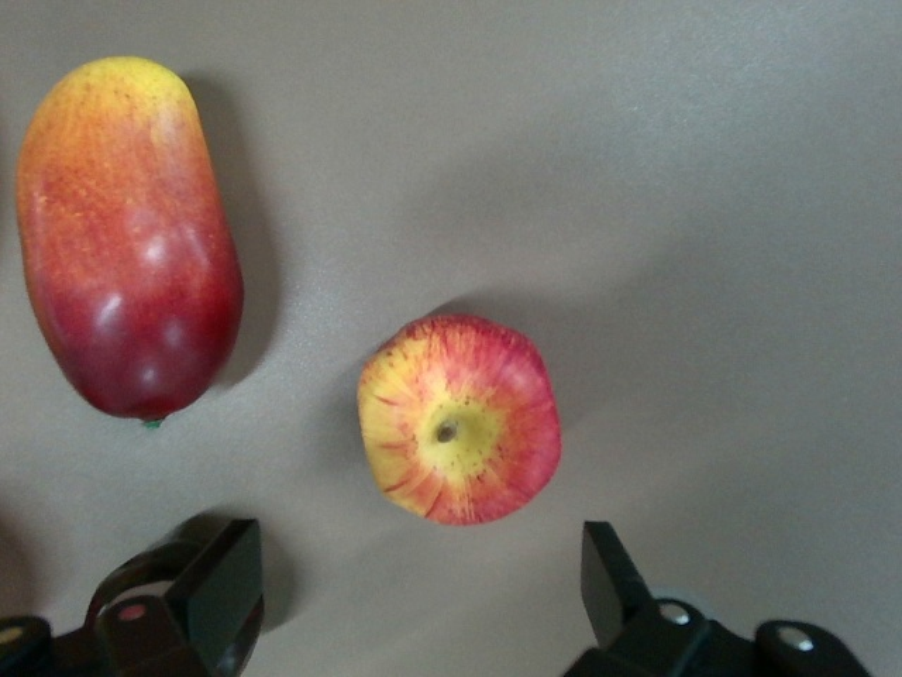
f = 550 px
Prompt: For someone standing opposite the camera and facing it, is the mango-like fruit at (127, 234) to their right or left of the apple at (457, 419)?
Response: Right.

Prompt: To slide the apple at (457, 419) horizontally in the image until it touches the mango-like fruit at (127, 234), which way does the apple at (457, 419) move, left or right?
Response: Left.

